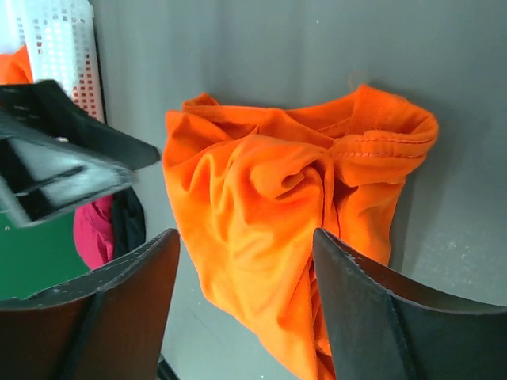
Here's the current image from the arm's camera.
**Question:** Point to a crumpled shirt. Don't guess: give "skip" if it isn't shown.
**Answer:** [293, 198]

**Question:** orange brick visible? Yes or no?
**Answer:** No.

